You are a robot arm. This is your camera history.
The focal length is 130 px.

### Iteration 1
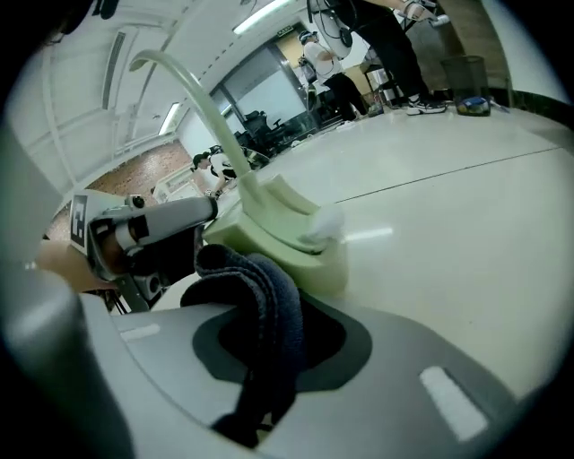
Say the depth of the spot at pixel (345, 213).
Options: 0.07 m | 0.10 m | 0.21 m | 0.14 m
0.21 m
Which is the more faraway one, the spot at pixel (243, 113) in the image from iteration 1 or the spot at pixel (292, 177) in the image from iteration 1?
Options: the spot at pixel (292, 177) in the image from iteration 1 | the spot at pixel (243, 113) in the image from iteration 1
the spot at pixel (243, 113) in the image from iteration 1
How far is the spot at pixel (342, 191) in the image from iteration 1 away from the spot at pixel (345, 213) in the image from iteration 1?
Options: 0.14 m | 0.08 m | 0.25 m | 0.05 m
0.08 m

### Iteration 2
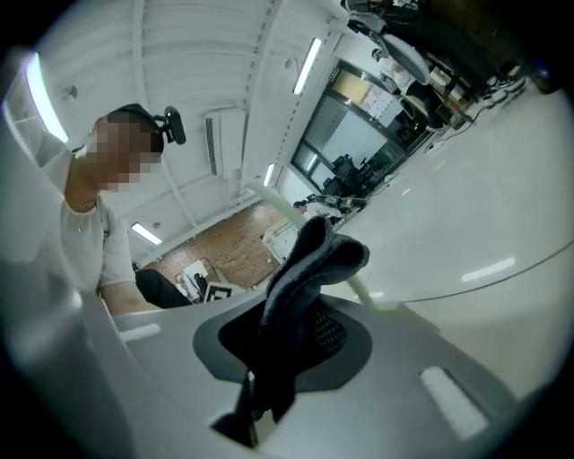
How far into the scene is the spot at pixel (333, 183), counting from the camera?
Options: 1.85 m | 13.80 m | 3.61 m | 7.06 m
3.61 m
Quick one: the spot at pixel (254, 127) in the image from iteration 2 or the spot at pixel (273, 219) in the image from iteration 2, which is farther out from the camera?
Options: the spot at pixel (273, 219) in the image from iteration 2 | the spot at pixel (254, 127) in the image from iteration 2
the spot at pixel (273, 219) in the image from iteration 2
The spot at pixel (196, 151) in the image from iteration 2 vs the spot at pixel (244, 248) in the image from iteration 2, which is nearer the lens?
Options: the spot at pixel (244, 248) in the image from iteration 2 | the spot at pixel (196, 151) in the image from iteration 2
the spot at pixel (196, 151) in the image from iteration 2
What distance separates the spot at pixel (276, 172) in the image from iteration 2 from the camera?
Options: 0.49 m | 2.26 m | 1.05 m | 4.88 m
4.88 m
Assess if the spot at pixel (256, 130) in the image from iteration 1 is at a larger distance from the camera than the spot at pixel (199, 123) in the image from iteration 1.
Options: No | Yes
No
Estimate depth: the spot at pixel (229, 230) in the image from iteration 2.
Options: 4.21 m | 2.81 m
4.21 m
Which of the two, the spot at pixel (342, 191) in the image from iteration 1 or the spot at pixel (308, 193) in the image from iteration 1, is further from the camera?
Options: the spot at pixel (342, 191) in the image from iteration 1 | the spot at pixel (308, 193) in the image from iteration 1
the spot at pixel (308, 193) in the image from iteration 1
